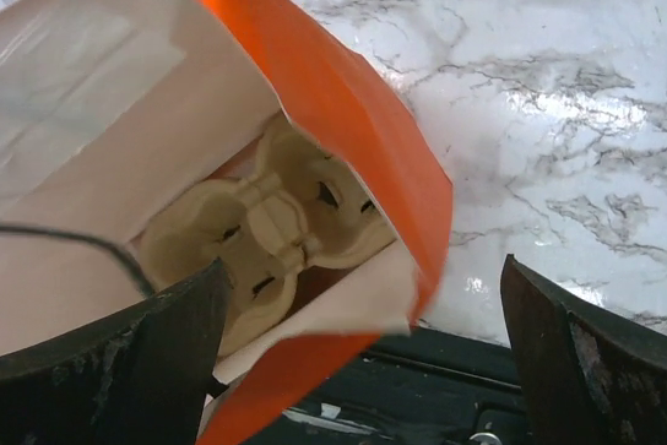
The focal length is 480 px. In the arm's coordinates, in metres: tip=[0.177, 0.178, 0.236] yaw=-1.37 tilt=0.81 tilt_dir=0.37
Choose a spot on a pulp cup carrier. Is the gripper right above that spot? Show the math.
Pulp cup carrier: pixel (277, 223)
Spot straight below the gripper: (426, 217)
Offset right in the picture ~ -0.089 m
Offset up in the picture ~ 0.002 m
Picture right, in the arm's axes = (cos(yaw), sin(yaw)) = (cos(-1.37), sin(-1.37)) = (0.199, -0.980)
Picture up, in the arm's axes = (-sin(yaw), cos(yaw)) = (0.980, 0.199)
Move = offset right * picture right + offset up * picture up = -0.089 * (0.199, -0.980) + 0.002 * (0.980, 0.199) = (-0.016, 0.088) m
Goal = tip + move = (0.177, 0.178) + (-0.016, 0.088) = (0.161, 0.266) m
Length of the move = sqrt((-0.016)**2 + 0.088**2) = 0.089 m
Lined up (within 0.02 m)? 0.089 >= 0.02, so no
